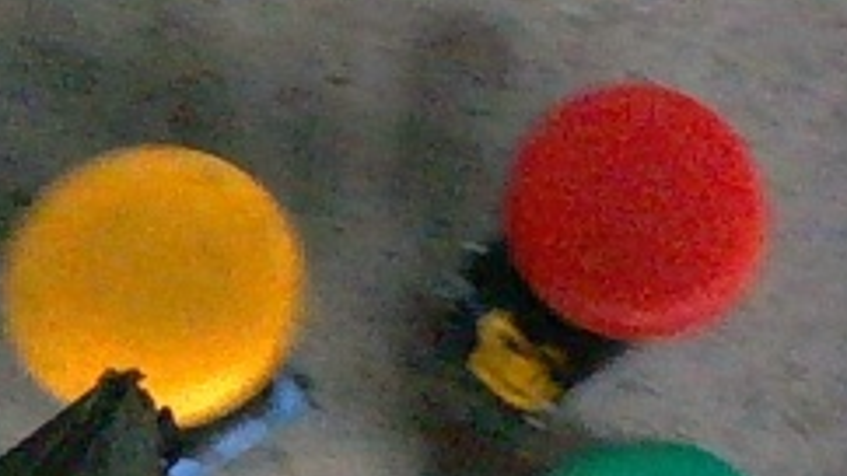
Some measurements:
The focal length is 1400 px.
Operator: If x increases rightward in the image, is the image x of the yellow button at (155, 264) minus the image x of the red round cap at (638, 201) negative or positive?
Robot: negative
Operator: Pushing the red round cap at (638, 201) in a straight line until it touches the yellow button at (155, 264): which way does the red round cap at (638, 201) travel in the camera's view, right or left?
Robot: left
